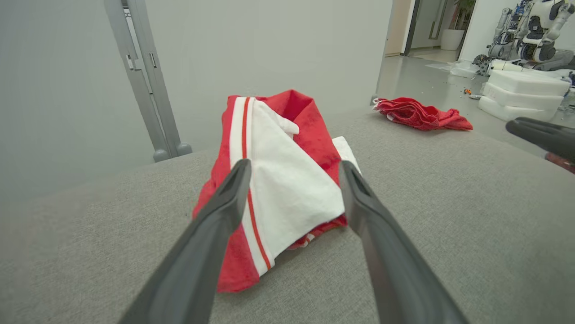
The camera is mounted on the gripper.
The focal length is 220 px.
closer: the point at <347, 107> or the point at <225, 169>: point at <225, 169>
camera-to-point at <253, 39> distance (inches): 26.4
the point at <299, 68> vs the point at <53, 261> depth delta (inches): 24.1
lens-to-point at <164, 154> distance (inches): 25.9
